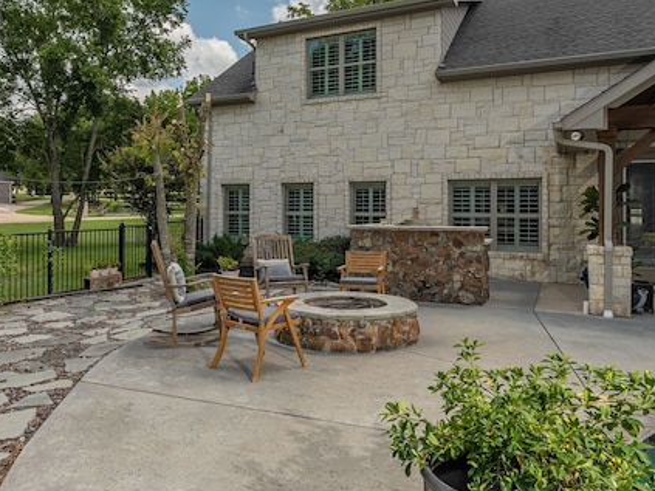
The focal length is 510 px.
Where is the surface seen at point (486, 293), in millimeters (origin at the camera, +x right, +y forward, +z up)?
(2644, 8602, -789)

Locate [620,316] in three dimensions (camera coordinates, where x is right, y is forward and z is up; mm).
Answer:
(4145, 7401, -1002)

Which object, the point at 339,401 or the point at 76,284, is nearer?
the point at 339,401

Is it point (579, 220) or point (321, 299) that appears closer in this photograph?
point (321, 299)

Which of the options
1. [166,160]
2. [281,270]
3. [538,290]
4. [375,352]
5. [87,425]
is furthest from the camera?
[166,160]

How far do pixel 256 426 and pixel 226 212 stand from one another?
10774 mm

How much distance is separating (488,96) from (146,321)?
26.6 feet

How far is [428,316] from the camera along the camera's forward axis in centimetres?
749

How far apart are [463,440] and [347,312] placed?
368 centimetres

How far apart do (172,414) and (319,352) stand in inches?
83.7

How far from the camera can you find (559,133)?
334 inches

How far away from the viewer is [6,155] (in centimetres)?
2035

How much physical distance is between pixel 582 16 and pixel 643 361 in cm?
882

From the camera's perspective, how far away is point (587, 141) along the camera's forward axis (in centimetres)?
800

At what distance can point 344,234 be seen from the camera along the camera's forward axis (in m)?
12.3

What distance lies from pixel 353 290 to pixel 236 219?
20.8 ft

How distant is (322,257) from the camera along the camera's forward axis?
1113 cm

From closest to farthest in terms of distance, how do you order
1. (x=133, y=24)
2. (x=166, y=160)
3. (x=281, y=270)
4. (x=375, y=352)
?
(x=375, y=352) < (x=281, y=270) < (x=166, y=160) < (x=133, y=24)

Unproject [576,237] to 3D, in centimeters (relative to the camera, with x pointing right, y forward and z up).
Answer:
(498, 1037, 17)

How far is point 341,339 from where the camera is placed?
18.4 feet

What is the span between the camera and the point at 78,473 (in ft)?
9.66

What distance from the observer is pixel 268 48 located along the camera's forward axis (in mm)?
13092

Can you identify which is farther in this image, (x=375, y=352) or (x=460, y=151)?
(x=460, y=151)
